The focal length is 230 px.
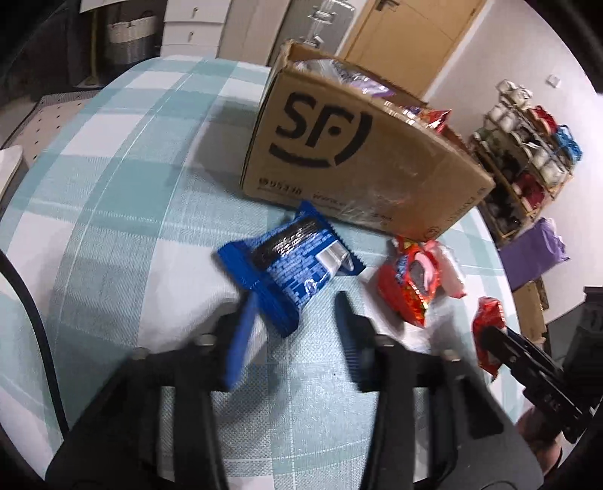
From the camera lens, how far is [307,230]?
0.157 metres

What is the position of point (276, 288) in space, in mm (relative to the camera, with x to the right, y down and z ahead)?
(-11, 30, 134)

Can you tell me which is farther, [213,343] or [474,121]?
[474,121]

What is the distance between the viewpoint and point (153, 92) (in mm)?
227

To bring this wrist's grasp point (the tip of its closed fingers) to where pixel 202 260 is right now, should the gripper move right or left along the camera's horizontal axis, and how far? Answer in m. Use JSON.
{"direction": "left", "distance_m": 0.060}

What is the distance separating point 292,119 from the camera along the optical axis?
0.120 meters

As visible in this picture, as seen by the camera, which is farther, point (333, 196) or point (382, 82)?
point (382, 82)

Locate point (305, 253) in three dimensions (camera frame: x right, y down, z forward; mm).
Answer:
(6, 10, 149)

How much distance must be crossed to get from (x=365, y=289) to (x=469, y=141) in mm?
1900

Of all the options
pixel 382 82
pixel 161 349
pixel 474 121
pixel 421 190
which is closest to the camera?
pixel 161 349

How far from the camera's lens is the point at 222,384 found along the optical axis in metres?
0.060

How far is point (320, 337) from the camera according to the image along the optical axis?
0.461 ft

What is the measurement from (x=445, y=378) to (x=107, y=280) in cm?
17.7

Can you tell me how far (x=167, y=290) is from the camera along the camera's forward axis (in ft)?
0.400

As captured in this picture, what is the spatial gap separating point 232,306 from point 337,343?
7.3 cm

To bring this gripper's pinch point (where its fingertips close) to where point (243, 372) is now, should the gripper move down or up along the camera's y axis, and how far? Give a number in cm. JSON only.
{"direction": "down", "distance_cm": 4.1}

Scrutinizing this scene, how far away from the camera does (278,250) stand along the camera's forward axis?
0.144 m

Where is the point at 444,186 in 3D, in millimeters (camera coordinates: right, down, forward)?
(118, -40, 154)

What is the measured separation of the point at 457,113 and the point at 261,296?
266.1 cm

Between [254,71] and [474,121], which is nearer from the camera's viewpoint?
[254,71]

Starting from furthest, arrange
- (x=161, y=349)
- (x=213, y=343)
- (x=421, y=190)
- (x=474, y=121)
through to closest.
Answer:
(x=474, y=121) > (x=421, y=190) > (x=161, y=349) > (x=213, y=343)

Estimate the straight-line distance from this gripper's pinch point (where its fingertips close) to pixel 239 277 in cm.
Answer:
3.5

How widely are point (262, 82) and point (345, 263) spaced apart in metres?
0.335

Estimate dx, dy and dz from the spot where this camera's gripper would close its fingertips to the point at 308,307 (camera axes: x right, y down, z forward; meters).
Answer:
(0.009, 0.012, 0.019)

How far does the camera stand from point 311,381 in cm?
12.1

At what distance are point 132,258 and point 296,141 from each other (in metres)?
0.128

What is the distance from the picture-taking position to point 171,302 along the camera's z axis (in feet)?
0.391
